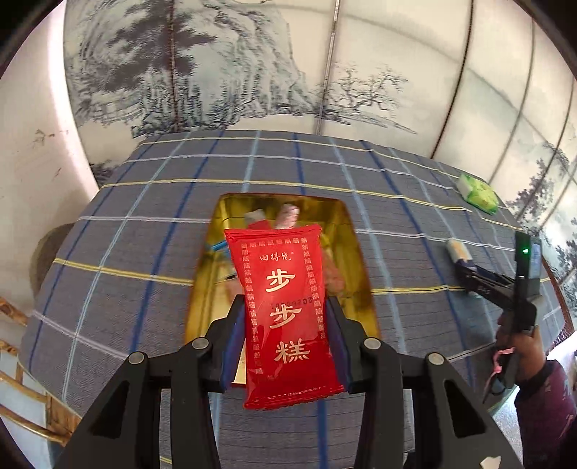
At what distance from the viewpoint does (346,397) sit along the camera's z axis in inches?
7.21

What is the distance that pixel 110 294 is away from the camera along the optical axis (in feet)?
0.732

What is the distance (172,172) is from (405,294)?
488 millimetres

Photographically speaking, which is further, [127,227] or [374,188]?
[374,188]

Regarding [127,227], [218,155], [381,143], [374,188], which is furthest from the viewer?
[381,143]

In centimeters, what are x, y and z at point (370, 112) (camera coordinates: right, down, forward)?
(29.5, -46.7, 64.1)

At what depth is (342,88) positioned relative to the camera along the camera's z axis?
1.926 ft

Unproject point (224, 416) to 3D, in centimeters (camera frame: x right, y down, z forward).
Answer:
(-6.1, 16.5, 16.0)

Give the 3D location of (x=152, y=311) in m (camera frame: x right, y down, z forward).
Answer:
(-0.160, 0.079, 0.221)

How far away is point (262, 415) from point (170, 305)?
161 mm

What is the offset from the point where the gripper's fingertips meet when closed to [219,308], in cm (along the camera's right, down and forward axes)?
(-7.7, 3.7, 10.5)

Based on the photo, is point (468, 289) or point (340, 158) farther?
point (340, 158)

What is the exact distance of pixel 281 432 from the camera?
0.156 m

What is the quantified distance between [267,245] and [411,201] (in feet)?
1.360

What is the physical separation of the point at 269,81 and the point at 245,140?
0.817 feet

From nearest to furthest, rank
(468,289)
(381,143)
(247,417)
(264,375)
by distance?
(264,375), (247,417), (468,289), (381,143)

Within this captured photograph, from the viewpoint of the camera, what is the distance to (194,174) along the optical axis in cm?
41.2

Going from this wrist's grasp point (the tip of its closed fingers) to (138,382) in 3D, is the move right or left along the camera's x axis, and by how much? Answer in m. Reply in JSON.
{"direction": "left", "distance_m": 0.048}

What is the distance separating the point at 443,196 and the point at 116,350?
0.714 metres

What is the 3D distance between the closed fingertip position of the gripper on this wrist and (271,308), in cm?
2.1

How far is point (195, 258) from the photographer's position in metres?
0.279

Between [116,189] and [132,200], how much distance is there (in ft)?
0.288

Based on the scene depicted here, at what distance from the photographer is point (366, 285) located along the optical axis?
0.223m

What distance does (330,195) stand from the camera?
0.398 meters

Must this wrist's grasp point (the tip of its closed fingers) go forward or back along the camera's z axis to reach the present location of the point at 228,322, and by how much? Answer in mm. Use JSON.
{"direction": "back", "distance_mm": 41}

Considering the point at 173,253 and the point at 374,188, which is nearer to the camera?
the point at 173,253

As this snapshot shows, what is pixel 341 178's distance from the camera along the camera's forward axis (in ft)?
1.447
